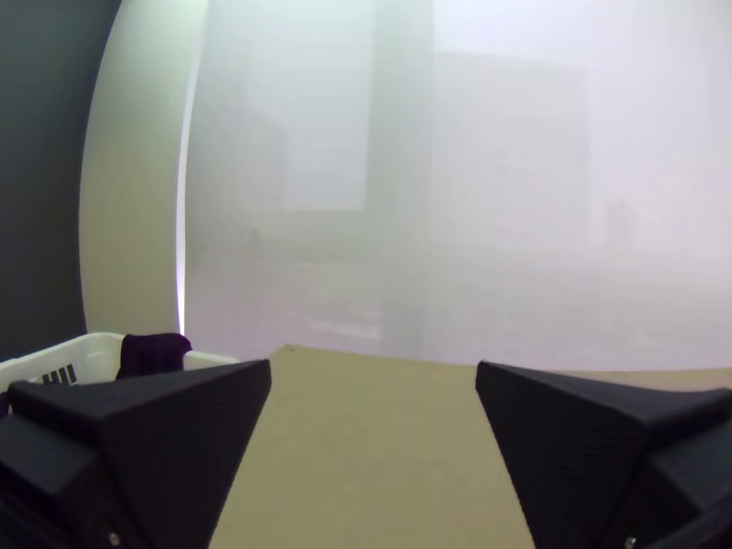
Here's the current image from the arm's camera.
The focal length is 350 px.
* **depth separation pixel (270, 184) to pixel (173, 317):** 122 mm
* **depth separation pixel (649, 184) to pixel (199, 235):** 234 mm
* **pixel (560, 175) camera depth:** 572 mm
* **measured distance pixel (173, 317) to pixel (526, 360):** 851 mm
